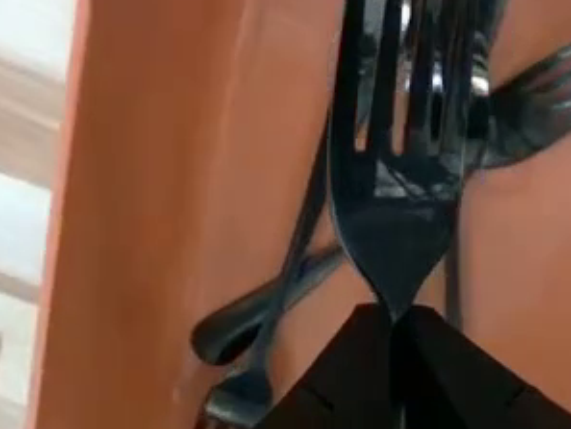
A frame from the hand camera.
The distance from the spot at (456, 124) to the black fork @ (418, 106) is 0.7 cm.
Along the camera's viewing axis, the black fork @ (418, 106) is 10.5 cm out.
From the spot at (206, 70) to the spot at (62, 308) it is 8.2 cm.
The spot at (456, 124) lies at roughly 10.5 cm from the camera.
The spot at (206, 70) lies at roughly 18.7 cm from the camera.
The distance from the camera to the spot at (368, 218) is 10.4 cm.
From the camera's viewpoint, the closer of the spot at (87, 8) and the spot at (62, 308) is the spot at (87, 8).
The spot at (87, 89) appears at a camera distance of 12.8 cm.
